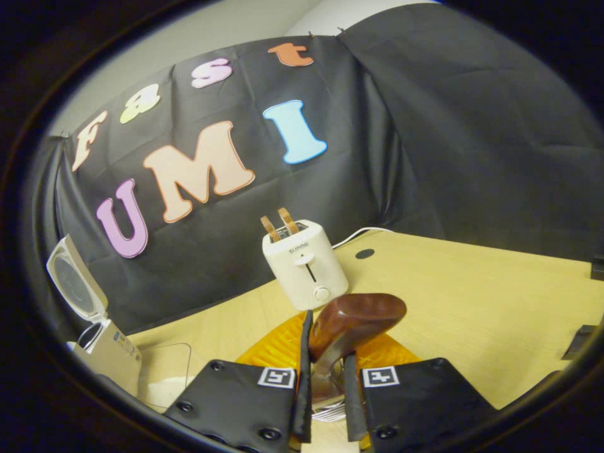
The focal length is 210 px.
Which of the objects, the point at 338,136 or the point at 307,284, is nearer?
the point at 307,284

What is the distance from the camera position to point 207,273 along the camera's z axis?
2.071ft

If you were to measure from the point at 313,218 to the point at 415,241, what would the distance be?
0.337 metres

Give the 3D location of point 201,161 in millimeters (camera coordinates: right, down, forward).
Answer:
(-353, -253, 601)

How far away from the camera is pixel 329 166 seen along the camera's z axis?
25.98 inches

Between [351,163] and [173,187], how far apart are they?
2.058ft

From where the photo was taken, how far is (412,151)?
0.719 metres

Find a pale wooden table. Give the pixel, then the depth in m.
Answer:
(479,302), 0.181 m

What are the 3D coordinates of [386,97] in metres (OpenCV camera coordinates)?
(0.363, -0.686, 0.689)

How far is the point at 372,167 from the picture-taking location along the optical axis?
26.97 inches

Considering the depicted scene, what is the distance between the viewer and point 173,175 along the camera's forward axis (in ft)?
1.881

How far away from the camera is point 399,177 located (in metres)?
0.712

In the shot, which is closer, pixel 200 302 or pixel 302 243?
pixel 302 243

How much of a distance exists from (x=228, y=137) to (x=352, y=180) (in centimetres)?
47.8

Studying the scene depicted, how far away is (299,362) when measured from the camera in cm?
7.4

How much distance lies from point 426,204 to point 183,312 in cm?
110.6

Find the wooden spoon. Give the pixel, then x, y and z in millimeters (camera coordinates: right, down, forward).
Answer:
[353,322], at (17, 39, 62)

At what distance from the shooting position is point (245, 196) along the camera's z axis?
64.3 centimetres

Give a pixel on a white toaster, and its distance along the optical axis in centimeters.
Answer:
(306, 264), 32.2 centimeters
